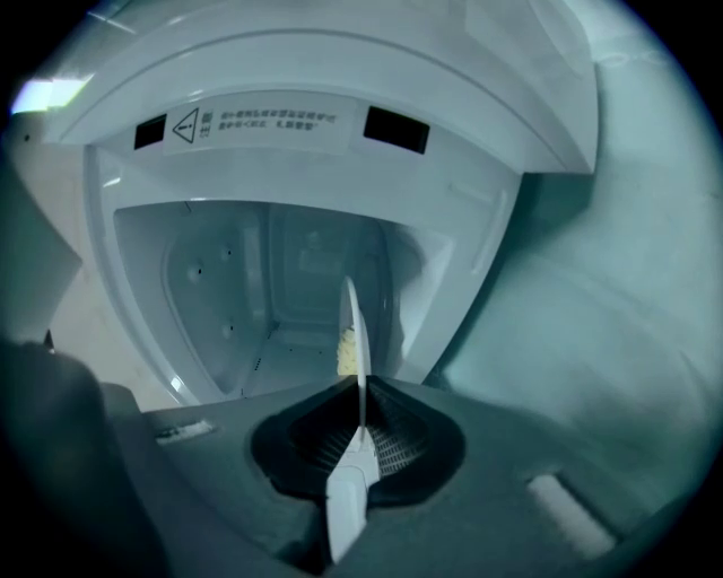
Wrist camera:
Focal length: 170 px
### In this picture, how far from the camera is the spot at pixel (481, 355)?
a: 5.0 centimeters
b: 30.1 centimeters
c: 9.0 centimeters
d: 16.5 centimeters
c

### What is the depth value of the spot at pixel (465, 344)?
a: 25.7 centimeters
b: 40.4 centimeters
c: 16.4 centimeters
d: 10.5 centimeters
d

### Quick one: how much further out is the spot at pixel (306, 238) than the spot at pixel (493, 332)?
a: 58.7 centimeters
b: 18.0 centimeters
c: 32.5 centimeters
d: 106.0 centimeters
b

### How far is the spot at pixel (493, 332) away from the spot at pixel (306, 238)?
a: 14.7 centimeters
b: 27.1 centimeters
b

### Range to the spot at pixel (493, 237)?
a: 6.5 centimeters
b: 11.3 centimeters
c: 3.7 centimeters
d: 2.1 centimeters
a

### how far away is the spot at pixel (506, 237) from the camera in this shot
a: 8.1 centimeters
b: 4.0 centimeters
a

